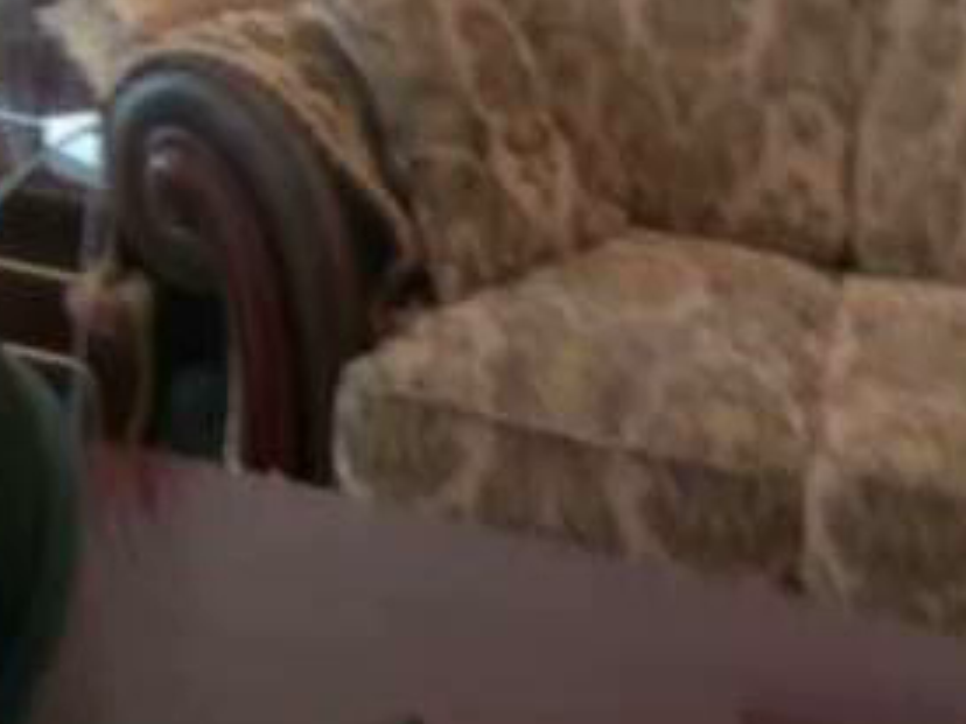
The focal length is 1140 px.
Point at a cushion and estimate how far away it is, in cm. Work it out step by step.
Location: (614, 400)
Edges: (370, 354), (810, 420)
Apparent size = √((810 − 370)² + (420 − 354)²) = 445 px
True size ≈ 50.8 cm
Distance from the camera = focal length × true size / apparent size = 1140 × 50.8 / 445 = 130.1 cm
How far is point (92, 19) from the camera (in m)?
1.792
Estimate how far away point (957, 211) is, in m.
1.693
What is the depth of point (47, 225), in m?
1.493
